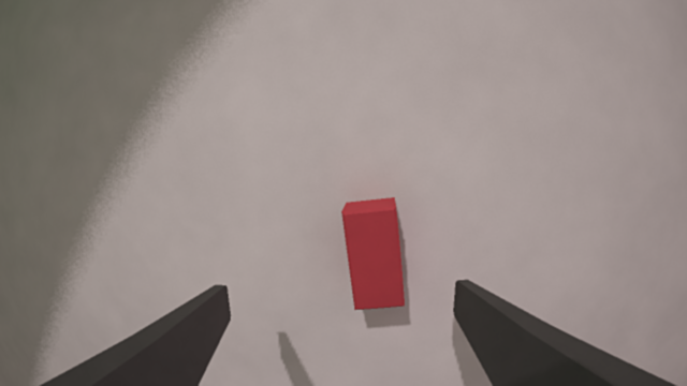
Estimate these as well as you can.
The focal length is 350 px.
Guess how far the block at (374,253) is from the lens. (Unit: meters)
0.156 m
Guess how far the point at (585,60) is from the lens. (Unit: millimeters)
149 mm
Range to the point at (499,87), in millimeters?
158 mm
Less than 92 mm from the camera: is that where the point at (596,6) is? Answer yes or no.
No
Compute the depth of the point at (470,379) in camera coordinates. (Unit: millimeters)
189 mm
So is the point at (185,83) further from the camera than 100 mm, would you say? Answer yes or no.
Yes
